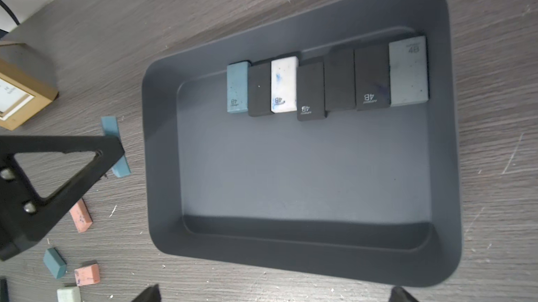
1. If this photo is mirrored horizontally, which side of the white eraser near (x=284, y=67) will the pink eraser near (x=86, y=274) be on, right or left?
Right.
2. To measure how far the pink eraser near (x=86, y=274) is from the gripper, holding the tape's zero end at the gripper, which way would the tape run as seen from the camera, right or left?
Left.
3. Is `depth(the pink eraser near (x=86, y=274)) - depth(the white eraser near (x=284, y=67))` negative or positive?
Positive.
